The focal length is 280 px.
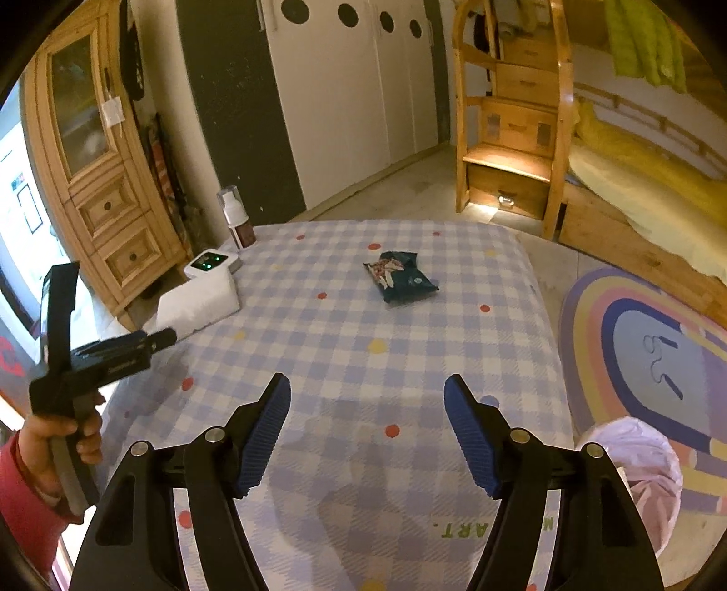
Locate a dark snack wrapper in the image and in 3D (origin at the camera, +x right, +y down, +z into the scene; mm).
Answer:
(400,275), at (31, -32, 261)

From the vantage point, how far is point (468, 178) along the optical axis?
3.994 ft

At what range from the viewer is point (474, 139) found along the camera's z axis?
1.286m

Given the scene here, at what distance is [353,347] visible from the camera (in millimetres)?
232

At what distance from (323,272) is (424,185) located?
4.836ft

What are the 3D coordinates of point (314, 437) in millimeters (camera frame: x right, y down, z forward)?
(-37, 89, 178)

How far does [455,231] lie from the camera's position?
1.132ft

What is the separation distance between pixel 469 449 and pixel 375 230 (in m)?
0.322

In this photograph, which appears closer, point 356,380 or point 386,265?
point 356,380

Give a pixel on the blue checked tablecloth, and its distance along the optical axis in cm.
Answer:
(364, 346), 23.1 cm

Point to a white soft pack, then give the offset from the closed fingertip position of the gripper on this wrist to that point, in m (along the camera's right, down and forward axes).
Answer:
(200, 305), offset (-0.176, -0.041, 0.129)

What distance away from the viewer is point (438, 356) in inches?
8.41

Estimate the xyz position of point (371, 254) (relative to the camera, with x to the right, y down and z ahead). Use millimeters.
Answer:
(5, -65, 325)

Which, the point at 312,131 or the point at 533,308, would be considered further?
the point at 312,131

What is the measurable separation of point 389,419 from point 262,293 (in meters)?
0.202

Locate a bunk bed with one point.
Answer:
(636, 182)

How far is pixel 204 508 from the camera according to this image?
0.045m

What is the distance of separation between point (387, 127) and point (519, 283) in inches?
66.49

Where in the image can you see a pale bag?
(636, 468)

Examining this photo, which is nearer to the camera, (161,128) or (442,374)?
(442,374)

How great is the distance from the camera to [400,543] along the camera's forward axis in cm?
12.0

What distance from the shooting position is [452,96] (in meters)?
1.904
